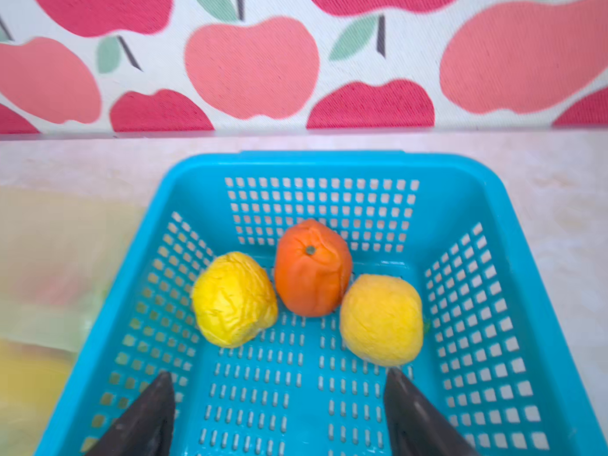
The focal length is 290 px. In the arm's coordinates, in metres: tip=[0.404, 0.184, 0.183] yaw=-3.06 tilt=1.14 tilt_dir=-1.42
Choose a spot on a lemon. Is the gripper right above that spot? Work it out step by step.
Lemon: pixel (234, 297)
Going straight down, the gripper lands at: (305, 431)
Gap right in the image ≈ -0.047 m
Gap up in the image ≈ 0.077 m
Image right, in the arm's axes = (cos(yaw), sin(yaw)) = (cos(-3.06), sin(-3.06)) = (-0.997, -0.082)
Image up, in the arm's axes = (-sin(yaw), cos(yaw)) = (0.082, -0.997)
Move = gap right × image right + gap up × image up = -0.047 × (-0.997, -0.082) + 0.077 × (0.082, -0.997) = (0.053, -0.073) m
Target = tip + move = (0.404, 0.184) + (0.053, -0.073) = (0.457, 0.111) m
Distance to move = √(0.053² + (-0.073)²) = 0.090 m
Lined up (within 0.02 m)? 0.090 ≥ 0.02, so no
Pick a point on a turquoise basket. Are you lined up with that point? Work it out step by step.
Turquoise basket: pixel (280, 421)
Going straight down, the gripper lands at: (305, 431)
Gap right in the image ≈ -0.020 m
Gap up in the image ≈ 0.007 m
Image right, in the arm's axes = (cos(yaw), sin(yaw)) = (cos(-3.06), sin(-3.06)) = (-0.997, -0.082)
Image up, in the arm's axes = (-sin(yaw), cos(yaw)) = (0.082, -0.997)
Move = gap right × image right + gap up × image up = -0.020 × (-0.997, -0.082) + 0.007 × (0.082, -0.997) = (0.021, -0.005) m
Target = tip + move = (0.404, 0.184) + (0.021, -0.005) = (0.425, 0.179) m
Distance to move = √(0.021² + (-0.005)²) = 0.022 m
Lined up (within 0.02 m)? 0.022 ≥ 0.02, so no
